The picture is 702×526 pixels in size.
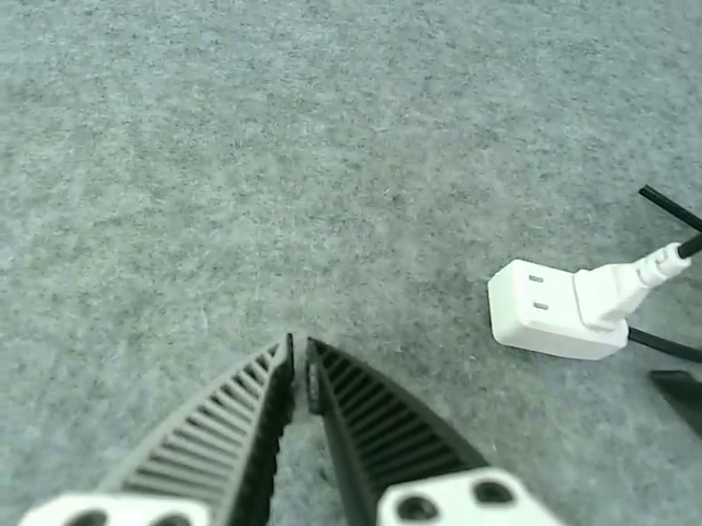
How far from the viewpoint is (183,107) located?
241 mm

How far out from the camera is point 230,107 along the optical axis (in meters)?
0.245

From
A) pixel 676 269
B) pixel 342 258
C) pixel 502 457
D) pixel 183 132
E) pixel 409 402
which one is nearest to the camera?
pixel 409 402

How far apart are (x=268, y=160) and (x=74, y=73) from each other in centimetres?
10.6

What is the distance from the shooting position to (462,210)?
9.15 inches

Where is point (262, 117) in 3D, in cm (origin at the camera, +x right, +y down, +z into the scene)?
(-4.2, -7.1, 24.4)

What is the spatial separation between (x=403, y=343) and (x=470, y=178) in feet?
0.311

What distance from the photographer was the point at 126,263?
198 mm

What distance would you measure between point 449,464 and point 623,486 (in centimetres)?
13.6

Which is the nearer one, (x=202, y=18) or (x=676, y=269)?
(x=676, y=269)

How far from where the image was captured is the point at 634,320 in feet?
0.708

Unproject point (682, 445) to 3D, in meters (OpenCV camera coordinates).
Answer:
(0.129, 0.070, 0.191)

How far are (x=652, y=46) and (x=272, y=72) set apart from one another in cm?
24.2

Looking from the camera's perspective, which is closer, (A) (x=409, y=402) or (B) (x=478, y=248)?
(A) (x=409, y=402)

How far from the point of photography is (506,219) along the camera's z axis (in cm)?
23.3

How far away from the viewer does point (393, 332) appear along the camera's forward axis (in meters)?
0.198

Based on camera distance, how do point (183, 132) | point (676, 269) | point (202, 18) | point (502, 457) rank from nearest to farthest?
point (676, 269)
point (502, 457)
point (183, 132)
point (202, 18)

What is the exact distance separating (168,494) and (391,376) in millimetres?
121

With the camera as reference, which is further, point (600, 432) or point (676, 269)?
point (600, 432)

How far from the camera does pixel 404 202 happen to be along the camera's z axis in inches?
9.08

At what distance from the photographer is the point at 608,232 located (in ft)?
0.777

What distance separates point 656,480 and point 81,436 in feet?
0.673

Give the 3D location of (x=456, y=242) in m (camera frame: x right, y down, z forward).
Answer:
(0.049, -0.009, 0.223)
